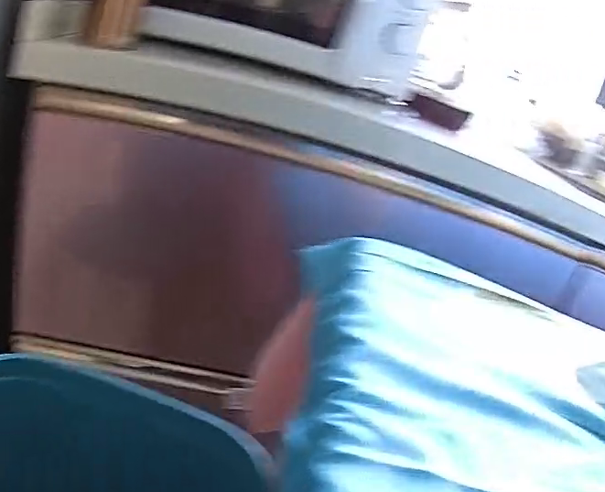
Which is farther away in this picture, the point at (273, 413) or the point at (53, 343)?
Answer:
point at (53, 343)
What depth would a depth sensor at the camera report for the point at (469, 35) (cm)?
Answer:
98.5
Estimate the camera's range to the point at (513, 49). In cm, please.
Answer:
125.4
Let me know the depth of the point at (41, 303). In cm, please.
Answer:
64.6
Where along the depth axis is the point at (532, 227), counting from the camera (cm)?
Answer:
68.6
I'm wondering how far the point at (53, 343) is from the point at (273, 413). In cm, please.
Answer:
33.8
